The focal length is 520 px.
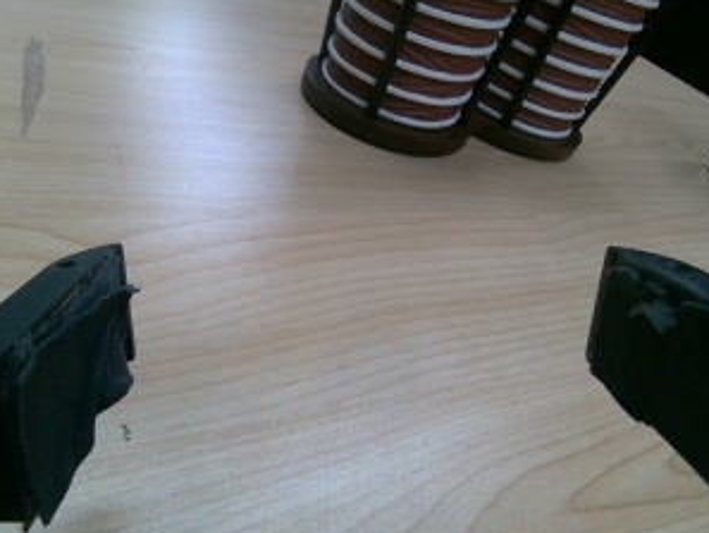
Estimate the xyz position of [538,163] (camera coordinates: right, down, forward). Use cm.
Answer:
(11.5, -6.5, 33.7)

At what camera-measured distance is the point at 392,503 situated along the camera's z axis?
136mm

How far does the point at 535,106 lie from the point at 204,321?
0.255m

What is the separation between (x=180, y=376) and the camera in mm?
141

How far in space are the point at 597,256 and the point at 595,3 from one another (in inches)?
5.42

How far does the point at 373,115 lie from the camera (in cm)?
27.6

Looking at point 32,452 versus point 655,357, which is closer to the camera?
point 32,452

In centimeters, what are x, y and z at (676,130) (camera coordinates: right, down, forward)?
(29.7, -12.6, 50.5)

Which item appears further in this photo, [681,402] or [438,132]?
[438,132]

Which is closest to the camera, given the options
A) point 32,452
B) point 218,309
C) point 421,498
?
point 32,452

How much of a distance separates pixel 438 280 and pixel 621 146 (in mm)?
284

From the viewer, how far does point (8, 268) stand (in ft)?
0.479

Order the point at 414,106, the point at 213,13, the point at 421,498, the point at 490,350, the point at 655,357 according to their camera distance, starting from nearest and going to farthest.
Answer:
the point at 655,357
the point at 421,498
the point at 490,350
the point at 414,106
the point at 213,13

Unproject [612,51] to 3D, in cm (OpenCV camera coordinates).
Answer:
(14.7, -12.4, 30.9)

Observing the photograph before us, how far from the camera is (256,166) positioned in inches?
9.08

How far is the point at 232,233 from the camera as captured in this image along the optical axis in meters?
0.192

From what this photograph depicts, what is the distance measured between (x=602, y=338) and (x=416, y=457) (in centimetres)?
7.3

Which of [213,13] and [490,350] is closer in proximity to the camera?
[490,350]

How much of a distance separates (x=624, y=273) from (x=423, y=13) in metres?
0.197

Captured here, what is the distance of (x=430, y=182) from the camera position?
27.1 centimetres

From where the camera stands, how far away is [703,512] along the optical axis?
0.558 ft

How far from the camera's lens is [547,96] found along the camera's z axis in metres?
0.321

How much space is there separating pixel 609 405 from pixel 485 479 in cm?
6.7
